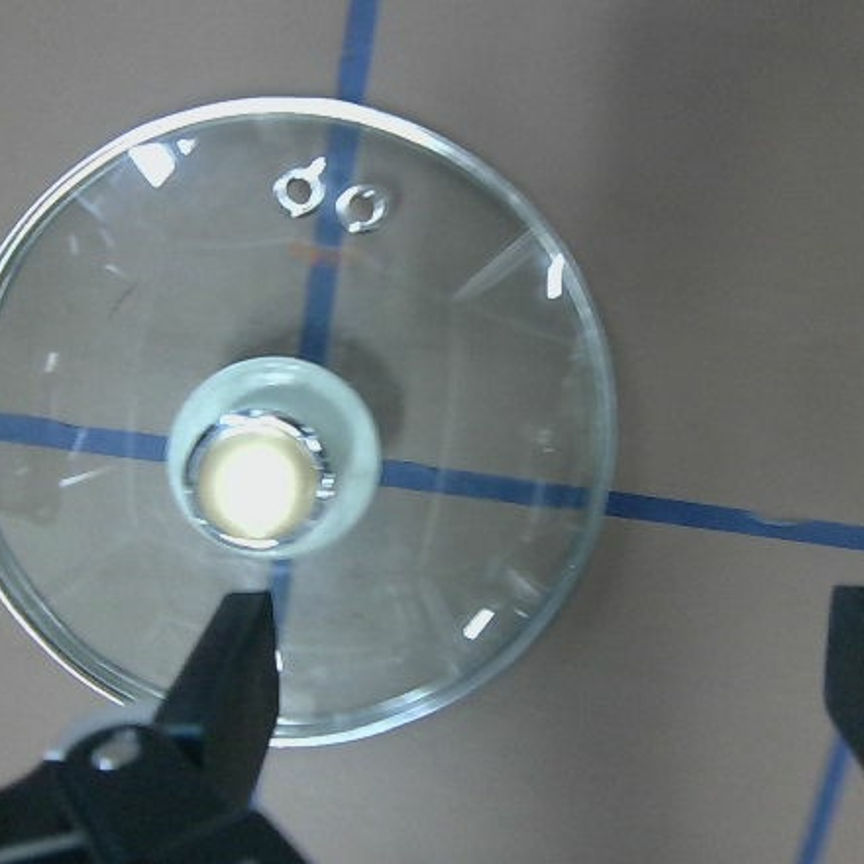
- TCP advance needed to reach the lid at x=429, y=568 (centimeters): 17.2
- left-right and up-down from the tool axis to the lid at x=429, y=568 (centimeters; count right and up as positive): -3.6, -6.5
